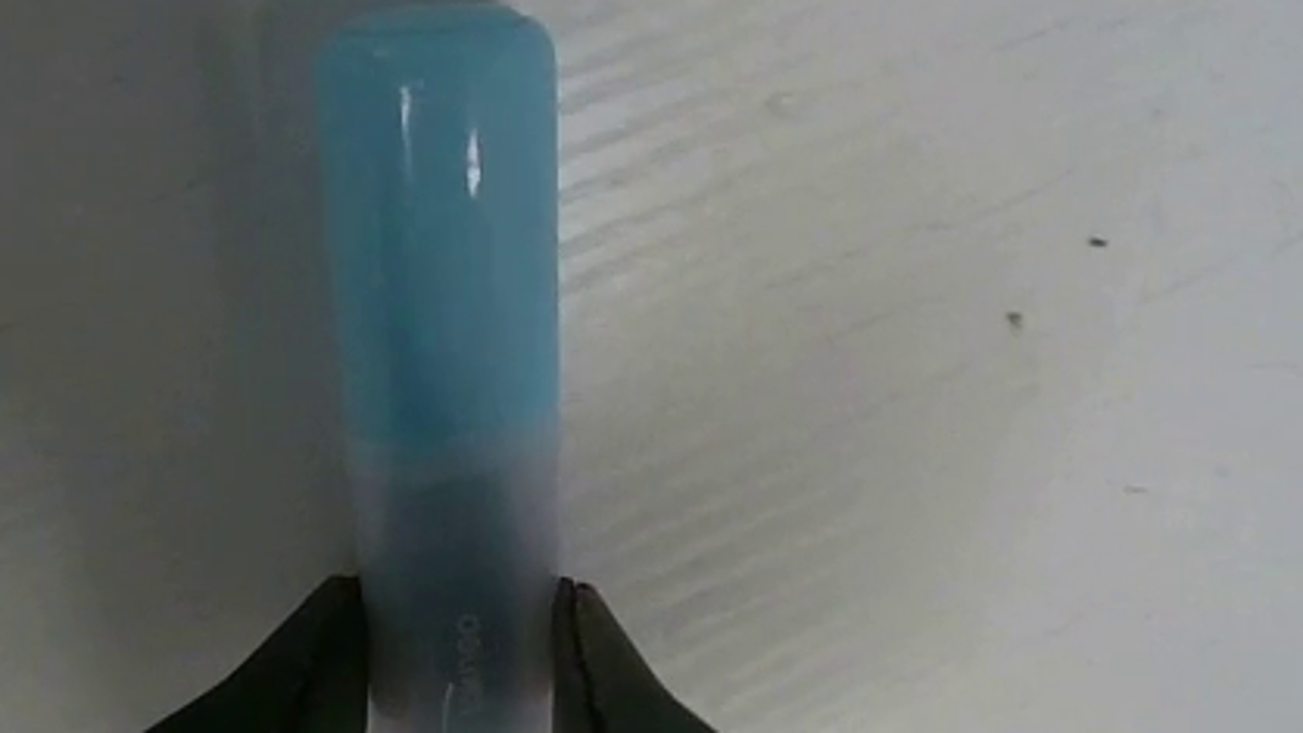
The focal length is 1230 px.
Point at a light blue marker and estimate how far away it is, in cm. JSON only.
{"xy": [437, 95], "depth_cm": 11.4}
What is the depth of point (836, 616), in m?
0.169
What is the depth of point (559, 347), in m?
0.142
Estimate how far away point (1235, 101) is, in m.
0.150
